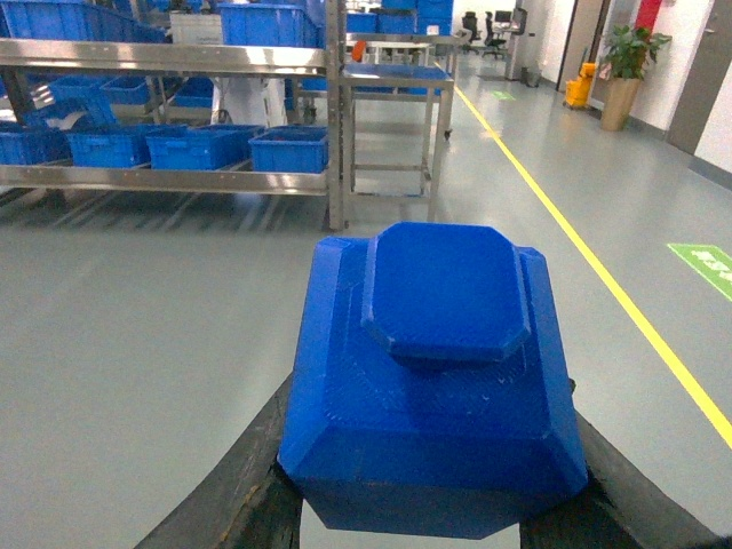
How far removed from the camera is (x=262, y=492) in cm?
6.2

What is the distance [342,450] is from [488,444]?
0.020m

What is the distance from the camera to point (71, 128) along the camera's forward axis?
8.034 ft

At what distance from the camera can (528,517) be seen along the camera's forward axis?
0.242 feet

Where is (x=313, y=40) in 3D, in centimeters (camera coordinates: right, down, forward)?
(-28.5, -112.4, 210.8)

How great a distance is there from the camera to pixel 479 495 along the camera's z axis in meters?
0.069

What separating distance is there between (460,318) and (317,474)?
0.031 metres

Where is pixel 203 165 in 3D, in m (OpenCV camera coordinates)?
(-0.830, -0.579, 2.214)

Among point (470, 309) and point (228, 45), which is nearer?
point (470, 309)

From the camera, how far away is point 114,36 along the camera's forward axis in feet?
6.783

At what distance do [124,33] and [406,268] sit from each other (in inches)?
104.94

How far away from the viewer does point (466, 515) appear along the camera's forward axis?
7.5 centimetres

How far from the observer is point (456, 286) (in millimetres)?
64

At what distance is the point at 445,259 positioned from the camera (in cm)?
6.7

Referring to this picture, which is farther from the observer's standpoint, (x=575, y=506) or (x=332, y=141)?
(x=332, y=141)

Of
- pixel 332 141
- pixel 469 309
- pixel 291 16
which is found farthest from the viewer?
pixel 332 141

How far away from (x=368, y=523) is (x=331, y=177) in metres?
2.319

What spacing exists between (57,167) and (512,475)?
8.724 ft

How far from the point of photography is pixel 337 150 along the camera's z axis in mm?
2252

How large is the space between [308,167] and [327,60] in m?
0.476

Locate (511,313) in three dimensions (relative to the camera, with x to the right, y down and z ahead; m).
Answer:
(0.018, 0.004, 0.061)

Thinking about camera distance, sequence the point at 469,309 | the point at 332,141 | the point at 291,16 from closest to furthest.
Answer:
1. the point at 469,309
2. the point at 291,16
3. the point at 332,141
